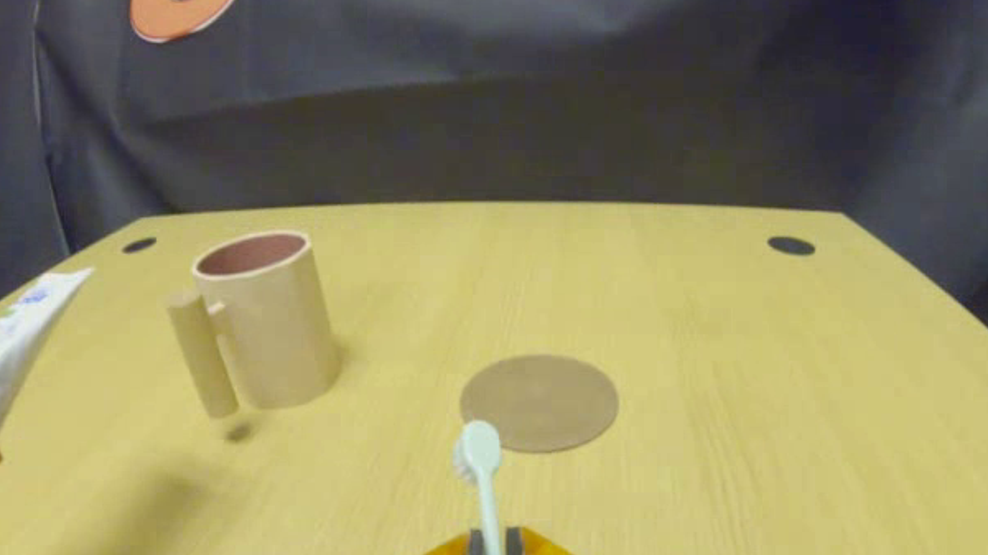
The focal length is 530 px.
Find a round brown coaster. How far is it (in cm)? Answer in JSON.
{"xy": [539, 396], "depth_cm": 30.4}
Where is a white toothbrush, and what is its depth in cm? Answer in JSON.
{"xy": [480, 437], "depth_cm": 16.8}
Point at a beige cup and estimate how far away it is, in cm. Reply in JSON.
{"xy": [246, 317], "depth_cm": 26.7}
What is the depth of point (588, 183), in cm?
65.0
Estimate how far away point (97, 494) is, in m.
0.223
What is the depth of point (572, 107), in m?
0.599
